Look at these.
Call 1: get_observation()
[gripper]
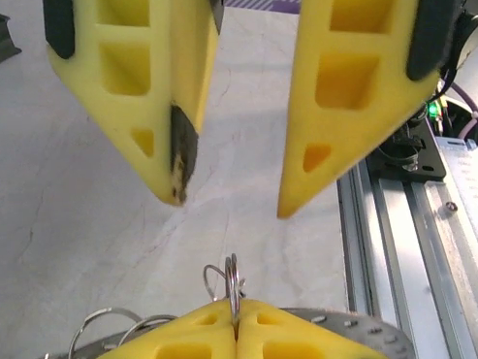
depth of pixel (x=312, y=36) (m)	0.067
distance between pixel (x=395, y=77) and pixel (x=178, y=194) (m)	0.047
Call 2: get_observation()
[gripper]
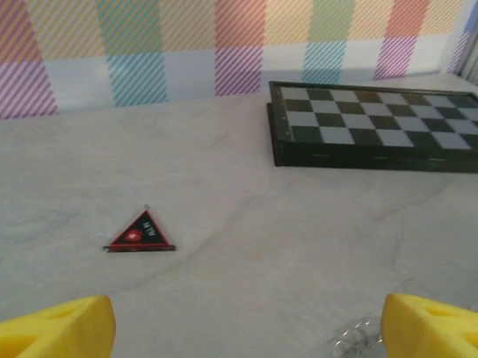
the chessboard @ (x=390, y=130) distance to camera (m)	0.473
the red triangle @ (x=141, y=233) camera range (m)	0.352
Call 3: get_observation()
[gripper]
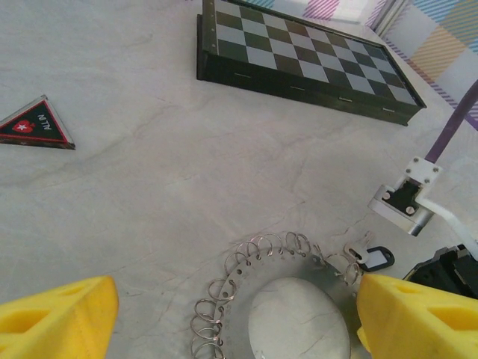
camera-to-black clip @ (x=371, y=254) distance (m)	0.302
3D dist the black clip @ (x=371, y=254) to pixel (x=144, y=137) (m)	0.264
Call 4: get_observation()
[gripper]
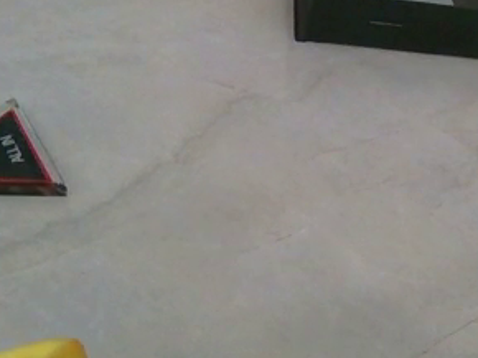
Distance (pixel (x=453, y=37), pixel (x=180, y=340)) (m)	0.270
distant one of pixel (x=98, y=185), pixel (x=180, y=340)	pixel (x=98, y=185)
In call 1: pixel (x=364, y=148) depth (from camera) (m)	0.071
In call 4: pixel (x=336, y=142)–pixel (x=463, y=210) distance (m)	0.080
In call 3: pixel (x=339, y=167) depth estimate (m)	0.368
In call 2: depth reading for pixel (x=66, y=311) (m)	0.081
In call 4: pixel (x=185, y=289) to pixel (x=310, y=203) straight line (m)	0.078
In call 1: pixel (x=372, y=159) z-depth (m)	0.352
